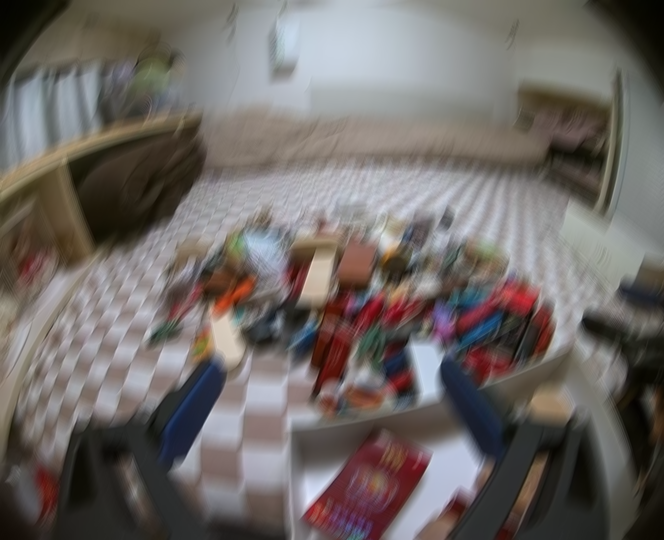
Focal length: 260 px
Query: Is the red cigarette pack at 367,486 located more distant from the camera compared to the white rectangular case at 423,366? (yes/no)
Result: No
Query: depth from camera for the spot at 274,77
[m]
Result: About 0.977 meters
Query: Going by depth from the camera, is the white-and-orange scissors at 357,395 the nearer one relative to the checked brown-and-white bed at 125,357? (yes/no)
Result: Yes
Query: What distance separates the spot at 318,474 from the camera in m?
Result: About 0.167 meters
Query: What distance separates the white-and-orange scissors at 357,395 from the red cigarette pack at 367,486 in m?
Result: About 0.079 meters
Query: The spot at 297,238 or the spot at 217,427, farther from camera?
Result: The spot at 297,238
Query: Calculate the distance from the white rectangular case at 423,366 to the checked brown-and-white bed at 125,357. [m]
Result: About 0.357 meters
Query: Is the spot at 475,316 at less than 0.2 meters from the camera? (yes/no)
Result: No
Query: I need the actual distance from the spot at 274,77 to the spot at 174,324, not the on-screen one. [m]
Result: About 1.321 meters
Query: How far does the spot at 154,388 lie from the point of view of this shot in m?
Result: About 0.213 meters
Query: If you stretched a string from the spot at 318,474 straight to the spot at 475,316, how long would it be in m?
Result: About 0.254 meters
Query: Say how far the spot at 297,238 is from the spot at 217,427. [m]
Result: About 0.299 meters
